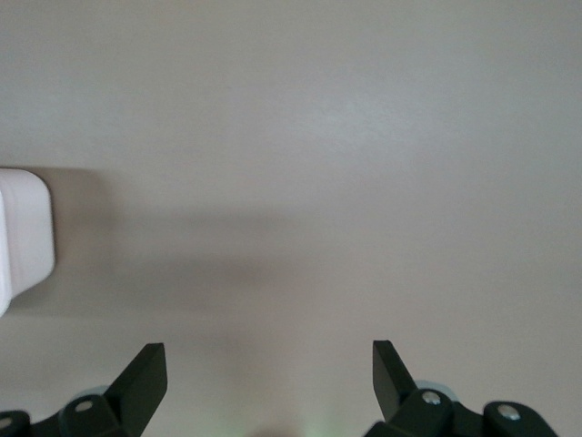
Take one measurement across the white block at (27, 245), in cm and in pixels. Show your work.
Physical size ≈ 18.6 cm
Endpoints: (27, 171), (27, 289)
Size in pixels = 289 − 171 = 118 px
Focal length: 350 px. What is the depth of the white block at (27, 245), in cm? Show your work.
Distance from the camera = focal length × physical size / size in pixels = 350 × 18.6 / 118 = 55.2 cm
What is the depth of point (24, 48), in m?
0.56
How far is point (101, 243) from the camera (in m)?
0.61
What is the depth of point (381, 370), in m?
0.14
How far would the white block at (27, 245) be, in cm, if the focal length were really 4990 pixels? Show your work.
Distance from the camera = focal length × physical size / size in pixels = 4990 × 18.6 / 118 = 786.6 cm
